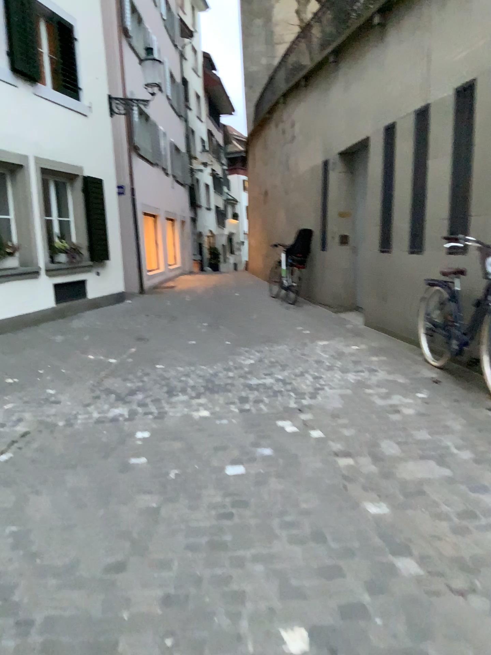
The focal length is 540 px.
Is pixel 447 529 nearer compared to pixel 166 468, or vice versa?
pixel 447 529

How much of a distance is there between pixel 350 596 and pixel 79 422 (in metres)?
2.80

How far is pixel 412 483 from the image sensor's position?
2.72 meters

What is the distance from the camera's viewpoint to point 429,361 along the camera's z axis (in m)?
4.72

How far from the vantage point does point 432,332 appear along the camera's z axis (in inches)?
181

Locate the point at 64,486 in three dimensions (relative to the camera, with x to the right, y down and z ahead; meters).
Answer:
(-1.02, 0.93, 3.05)

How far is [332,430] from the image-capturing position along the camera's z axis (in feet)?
11.7

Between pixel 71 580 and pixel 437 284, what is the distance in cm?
361

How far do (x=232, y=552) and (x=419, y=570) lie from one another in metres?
0.73

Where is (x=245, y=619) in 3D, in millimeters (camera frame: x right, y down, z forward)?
(4, 1014, 1837)

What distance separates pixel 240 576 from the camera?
208cm

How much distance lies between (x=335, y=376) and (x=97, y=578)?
311 centimetres

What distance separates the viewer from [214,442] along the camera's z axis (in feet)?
11.5

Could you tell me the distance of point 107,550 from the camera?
7.68 ft

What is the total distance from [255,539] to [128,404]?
2.45 m

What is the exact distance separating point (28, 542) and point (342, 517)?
1.44 meters

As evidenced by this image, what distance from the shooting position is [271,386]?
4.73 metres

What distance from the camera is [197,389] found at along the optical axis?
4.86 metres

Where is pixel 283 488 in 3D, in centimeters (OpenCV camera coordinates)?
(20, 87, 279)
